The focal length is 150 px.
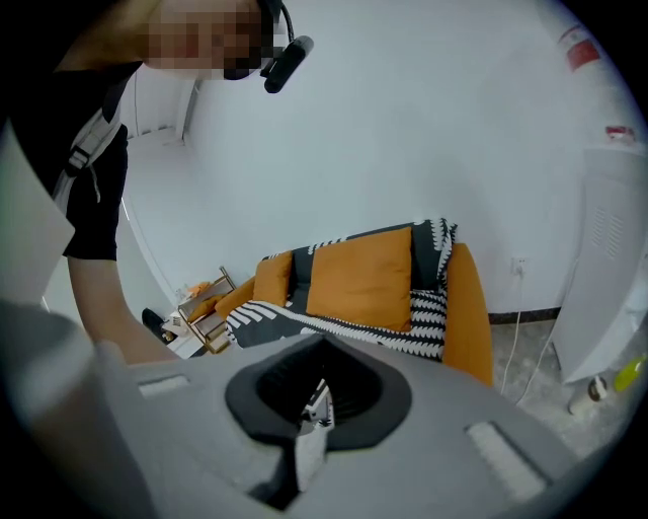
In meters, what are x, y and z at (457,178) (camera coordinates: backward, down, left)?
(-0.408, -0.285, -0.468)

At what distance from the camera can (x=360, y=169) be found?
592 millimetres

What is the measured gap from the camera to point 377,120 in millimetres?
453

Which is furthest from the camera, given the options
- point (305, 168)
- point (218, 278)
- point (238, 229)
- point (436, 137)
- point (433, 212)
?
point (218, 278)

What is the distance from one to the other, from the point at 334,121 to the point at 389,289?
2.388ft

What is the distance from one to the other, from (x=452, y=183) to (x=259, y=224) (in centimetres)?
119.8

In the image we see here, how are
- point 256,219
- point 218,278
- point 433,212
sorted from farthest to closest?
point 218,278 → point 256,219 → point 433,212

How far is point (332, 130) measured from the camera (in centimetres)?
56.3

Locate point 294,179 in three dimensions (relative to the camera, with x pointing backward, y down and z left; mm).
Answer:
(-797, -444, 173)

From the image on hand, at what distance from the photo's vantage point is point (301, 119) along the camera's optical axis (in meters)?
0.601

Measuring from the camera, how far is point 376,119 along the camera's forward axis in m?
0.453

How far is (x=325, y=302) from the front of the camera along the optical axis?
66.9 centimetres

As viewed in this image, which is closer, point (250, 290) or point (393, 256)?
point (393, 256)

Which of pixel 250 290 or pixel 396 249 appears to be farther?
pixel 250 290

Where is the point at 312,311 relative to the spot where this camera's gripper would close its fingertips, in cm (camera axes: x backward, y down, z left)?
(-60.3, 19.7, 5.3)

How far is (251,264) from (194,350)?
40.97 inches

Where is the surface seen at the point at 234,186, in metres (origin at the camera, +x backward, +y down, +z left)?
(-1.123, -0.621, 0.769)

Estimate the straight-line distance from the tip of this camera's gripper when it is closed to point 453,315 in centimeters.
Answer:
39.5

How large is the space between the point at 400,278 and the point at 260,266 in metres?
1.063

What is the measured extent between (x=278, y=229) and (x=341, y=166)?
1.990ft

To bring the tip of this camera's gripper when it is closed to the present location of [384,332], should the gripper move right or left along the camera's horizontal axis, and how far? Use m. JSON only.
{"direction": "right", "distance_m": 0.208}

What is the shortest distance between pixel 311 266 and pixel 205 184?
5.451ft

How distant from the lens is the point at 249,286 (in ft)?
4.043

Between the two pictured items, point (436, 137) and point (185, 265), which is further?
point (185, 265)

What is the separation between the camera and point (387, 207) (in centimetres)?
60.7

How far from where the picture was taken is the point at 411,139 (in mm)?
429

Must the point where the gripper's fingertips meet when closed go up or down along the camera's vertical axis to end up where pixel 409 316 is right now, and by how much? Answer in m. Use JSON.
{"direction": "down", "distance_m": 0.140}
